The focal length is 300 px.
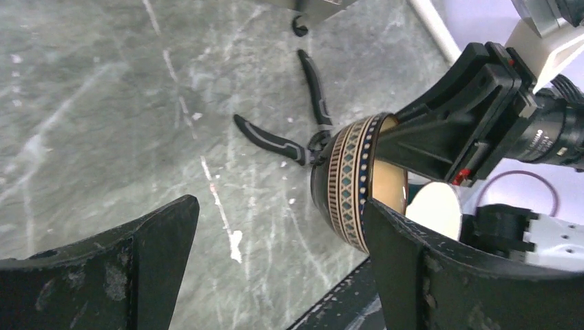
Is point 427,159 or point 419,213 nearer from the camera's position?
point 427,159

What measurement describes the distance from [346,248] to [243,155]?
0.651 feet

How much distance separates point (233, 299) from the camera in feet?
0.98

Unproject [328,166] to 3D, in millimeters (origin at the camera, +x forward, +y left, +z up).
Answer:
(212, -27, 1)

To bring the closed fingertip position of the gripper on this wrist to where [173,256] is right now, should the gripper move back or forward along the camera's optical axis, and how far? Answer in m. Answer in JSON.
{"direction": "back", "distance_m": 0.031}

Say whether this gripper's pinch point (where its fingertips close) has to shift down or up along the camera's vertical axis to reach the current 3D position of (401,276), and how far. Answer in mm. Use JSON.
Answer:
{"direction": "down", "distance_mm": 18}

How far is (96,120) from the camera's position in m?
0.23

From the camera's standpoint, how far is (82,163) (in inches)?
8.76

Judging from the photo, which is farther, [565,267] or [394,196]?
[565,267]

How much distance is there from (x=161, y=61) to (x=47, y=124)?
100 millimetres

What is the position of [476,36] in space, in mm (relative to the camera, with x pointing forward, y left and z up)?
(631, -398, 281)

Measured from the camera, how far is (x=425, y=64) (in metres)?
0.55

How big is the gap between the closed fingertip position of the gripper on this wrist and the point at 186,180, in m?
0.15

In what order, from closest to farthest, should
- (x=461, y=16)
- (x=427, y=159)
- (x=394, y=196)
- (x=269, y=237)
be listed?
(x=427, y=159), (x=394, y=196), (x=269, y=237), (x=461, y=16)

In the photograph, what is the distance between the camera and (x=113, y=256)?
0.08 meters

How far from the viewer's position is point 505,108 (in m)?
0.20

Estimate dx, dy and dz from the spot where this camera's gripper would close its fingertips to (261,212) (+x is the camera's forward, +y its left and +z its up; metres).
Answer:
(0.171, 0.026, -0.031)

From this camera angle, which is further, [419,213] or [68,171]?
[419,213]

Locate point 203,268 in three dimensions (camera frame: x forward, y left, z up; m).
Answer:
(0.279, 0.083, -0.096)

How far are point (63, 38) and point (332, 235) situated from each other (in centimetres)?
33.5

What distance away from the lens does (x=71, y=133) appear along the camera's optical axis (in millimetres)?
219

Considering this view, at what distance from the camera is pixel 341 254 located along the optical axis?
398 mm

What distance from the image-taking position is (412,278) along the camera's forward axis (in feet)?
0.29

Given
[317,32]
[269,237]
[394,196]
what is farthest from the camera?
[317,32]

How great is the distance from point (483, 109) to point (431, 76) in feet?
1.34

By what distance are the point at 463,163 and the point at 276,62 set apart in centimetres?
21.9

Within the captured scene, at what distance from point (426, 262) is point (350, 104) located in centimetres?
35.9
